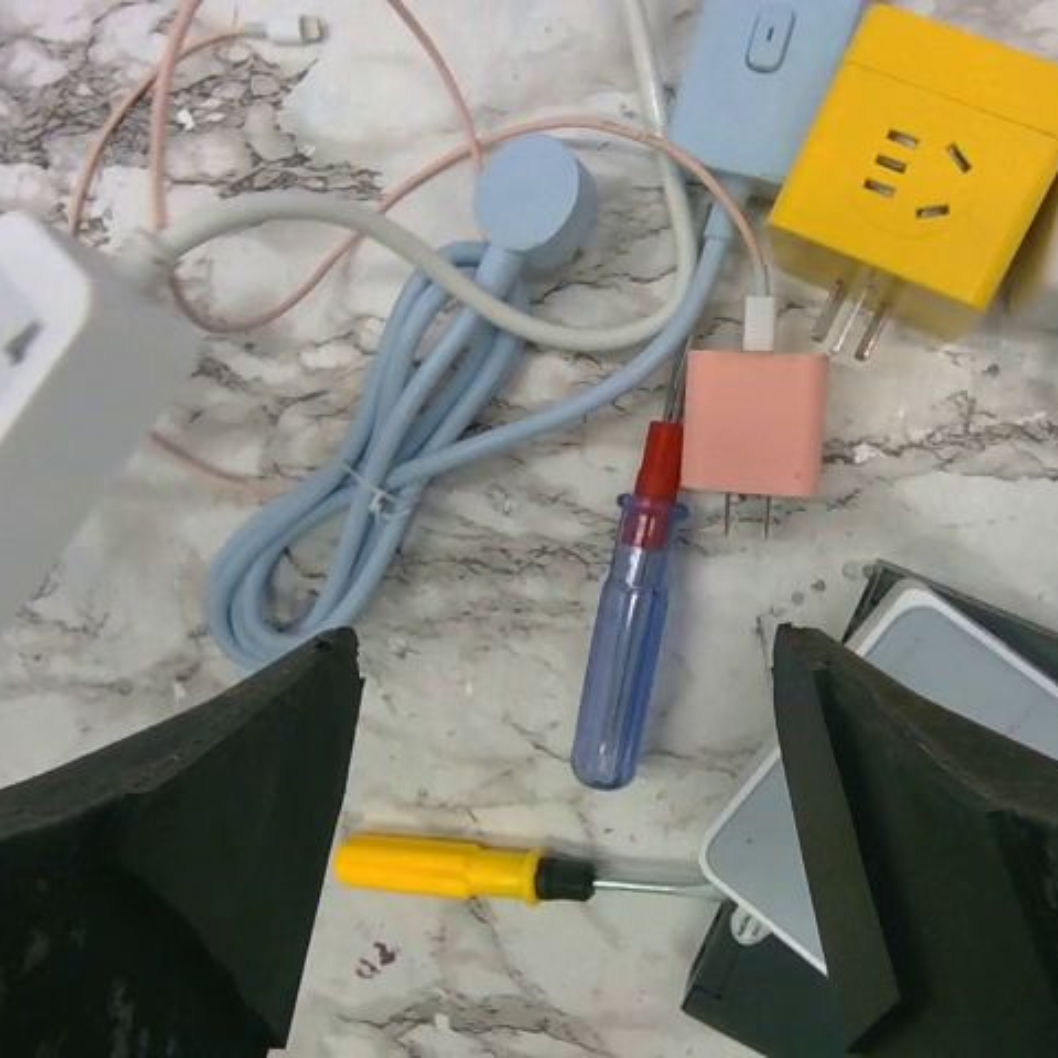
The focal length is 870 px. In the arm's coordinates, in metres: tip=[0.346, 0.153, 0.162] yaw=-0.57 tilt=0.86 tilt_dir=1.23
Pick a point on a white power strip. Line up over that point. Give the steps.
White power strip: pixel (40, 369)
Where the gripper would land: (700, 576)
Error right in the image: about -0.124 m
Error up in the image: about 0.056 m
Image right, in the arm's axes = (cos(yaw), sin(yaw)) = (cos(-0.57), sin(-0.57)) = (0.842, -0.540)
Image up, in the arm's axes = (-sin(yaw), cos(yaw)) = (0.540, 0.842)
Move = error right * image right + error up * image up = -0.124 * (0.842, -0.540) + 0.056 * (0.540, 0.842) = (-0.074, 0.114) m
Goal = tip + move = (0.346, 0.153) + (-0.074, 0.114) = (0.272, 0.267) m
Length of the move = sqrt((-0.074)^2 + 0.114^2) = 0.136 m
Lined up to begin with (within 0.02 m)? 0.136 >= 0.02, so no
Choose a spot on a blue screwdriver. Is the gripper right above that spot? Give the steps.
Blue screwdriver: pixel (624, 651)
Where the gripper would land: (700, 576)
Error right in the image: about -0.021 m
Error up in the image: about -0.023 m
Image right, in the arm's axes = (cos(yaw), sin(yaw)) = (cos(-0.57), sin(-0.57)) = (0.842, -0.540)
Image up, in the arm's axes = (-sin(yaw), cos(yaw)) = (0.540, 0.842)
Move = error right * image right + error up * image up = -0.021 * (0.842, -0.540) + (-0.023) * (0.540, 0.842) = (-0.030, -0.008) m
Goal = tip + move = (0.346, 0.153) + (-0.030, -0.008) = (0.316, 0.145) m
Length of the move = sqrt((-0.030)^2 + (-0.008)^2) = 0.031 m
Lined up (within 0.02 m)? 0.031 >= 0.02, so no
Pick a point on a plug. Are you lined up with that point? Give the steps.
Plug: pixel (942, 133)
Where the gripper would land: (700, 576)
Error right in the image: about 0.070 m
Error up in the image: about 0.114 m
Image right, in the arm's axes = (cos(yaw), sin(yaw)) = (cos(-0.57), sin(-0.57)) = (0.842, -0.540)
Image up, in the arm's axes = (-sin(yaw), cos(yaw)) = (0.540, 0.842)
Move = error right * image right + error up * image up = 0.070 * (0.842, -0.540) + 0.114 * (0.540, 0.842) = (0.121, 0.058) m
Goal = tip + move = (0.346, 0.153) + (0.121, 0.058) = (0.467, 0.211) m
Length of the move = sqrt(0.121^2 + 0.058^2) = 0.134 m
Lined up (within 0.02 m)? 0.134 >= 0.02, so no
